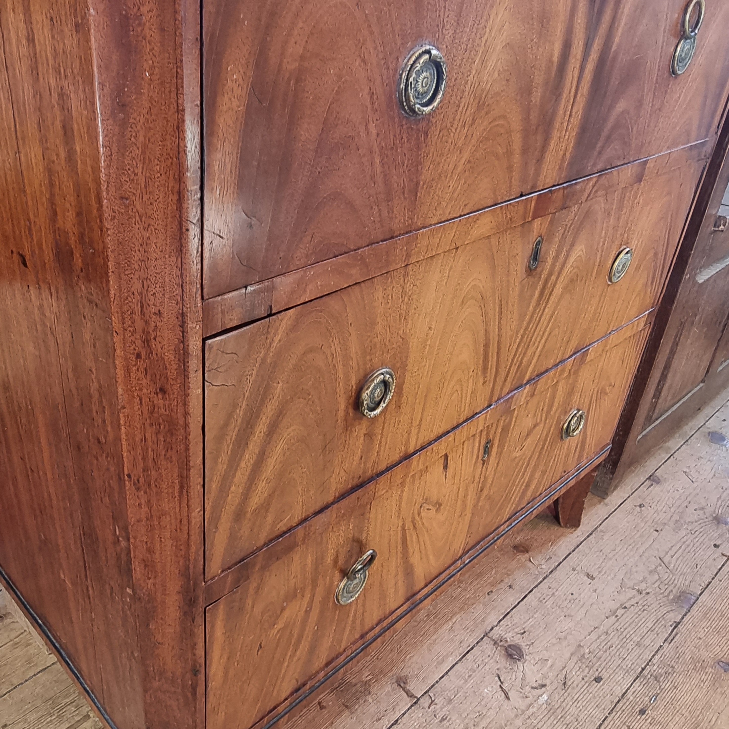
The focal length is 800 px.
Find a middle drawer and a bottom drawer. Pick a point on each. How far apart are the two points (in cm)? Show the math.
Middle drawer: at (425, 353), depth ≈ 78.3 cm
Bottom drawer: at (400, 534), depth ≈ 89.2 cm
Offset across the image ≈ 20.8 cm
Depth offset = 89.2 − 78.3 = 10.9 cm
Total distance = √(offset across the image² + depth offset²) = √(20.8² + 10.9²) = 23.5 cm
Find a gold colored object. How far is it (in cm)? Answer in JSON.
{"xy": [689, 34], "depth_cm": 85.3}
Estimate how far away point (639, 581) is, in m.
1.247
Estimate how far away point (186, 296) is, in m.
0.564
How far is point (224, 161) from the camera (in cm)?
54.3
